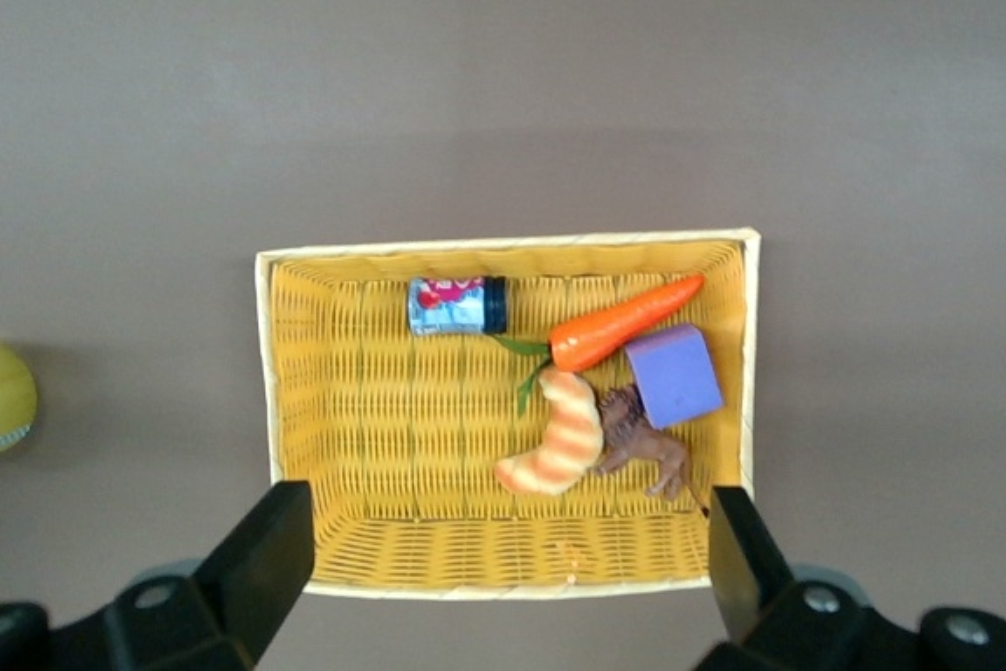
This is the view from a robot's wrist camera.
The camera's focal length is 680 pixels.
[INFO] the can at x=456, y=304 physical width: 4.2 centimetres
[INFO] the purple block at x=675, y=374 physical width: 6.1 centimetres
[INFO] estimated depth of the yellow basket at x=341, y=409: 58.9 centimetres
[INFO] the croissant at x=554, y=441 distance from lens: 56.7 centimetres
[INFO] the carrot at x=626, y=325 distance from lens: 55.7 centimetres
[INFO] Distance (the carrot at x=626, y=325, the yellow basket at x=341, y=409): 25.9 centimetres
